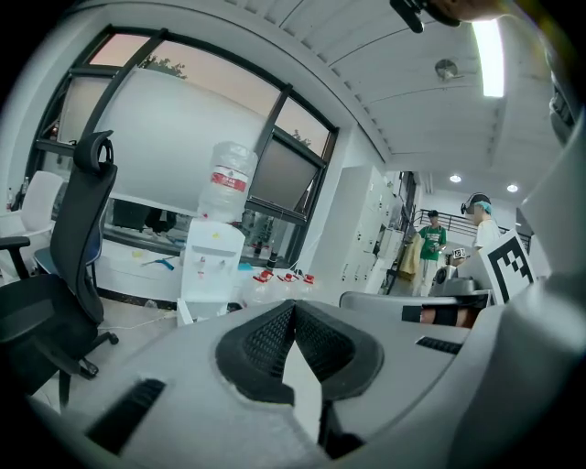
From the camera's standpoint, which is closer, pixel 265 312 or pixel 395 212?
pixel 265 312

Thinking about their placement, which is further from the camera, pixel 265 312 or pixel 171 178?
pixel 171 178

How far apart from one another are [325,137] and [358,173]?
0.885 meters

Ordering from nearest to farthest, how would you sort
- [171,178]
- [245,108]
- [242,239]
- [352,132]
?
1. [242,239]
2. [171,178]
3. [245,108]
4. [352,132]

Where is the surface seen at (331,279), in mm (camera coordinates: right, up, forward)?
(404, -504, 1361)

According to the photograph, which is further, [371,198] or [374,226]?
[374,226]

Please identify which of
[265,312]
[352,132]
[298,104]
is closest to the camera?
[265,312]

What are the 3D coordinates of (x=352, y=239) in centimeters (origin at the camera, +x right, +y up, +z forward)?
(58.8, -7.9, 128.9)

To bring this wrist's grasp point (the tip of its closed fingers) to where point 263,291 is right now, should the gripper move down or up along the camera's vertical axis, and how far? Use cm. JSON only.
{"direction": "down", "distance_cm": 43.8}

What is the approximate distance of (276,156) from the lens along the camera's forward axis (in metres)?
1.452

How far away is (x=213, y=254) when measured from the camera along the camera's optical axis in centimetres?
67.6

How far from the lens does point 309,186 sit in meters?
1.821

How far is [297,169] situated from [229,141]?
1.133m

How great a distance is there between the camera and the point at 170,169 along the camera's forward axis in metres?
0.917

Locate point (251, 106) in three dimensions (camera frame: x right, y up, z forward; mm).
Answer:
(-440, 1322, 1129)

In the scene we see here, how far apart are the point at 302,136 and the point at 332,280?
1770 millimetres

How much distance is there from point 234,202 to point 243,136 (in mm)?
933

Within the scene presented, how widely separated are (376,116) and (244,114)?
1903 mm

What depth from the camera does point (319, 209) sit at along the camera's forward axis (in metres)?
1.746

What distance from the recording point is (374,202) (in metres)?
1.387

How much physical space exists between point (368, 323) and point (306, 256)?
1.686 meters

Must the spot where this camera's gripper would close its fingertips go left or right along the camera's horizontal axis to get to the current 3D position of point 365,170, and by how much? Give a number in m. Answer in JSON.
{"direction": "right", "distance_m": 0.776}

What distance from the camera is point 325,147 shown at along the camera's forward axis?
5.938 ft

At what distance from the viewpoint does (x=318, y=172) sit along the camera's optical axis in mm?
1799

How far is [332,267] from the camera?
1388 mm

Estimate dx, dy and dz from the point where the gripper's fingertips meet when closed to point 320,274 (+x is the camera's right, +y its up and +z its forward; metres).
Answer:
(0.295, -0.428, 1.384)

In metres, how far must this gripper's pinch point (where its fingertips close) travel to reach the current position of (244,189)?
0.760
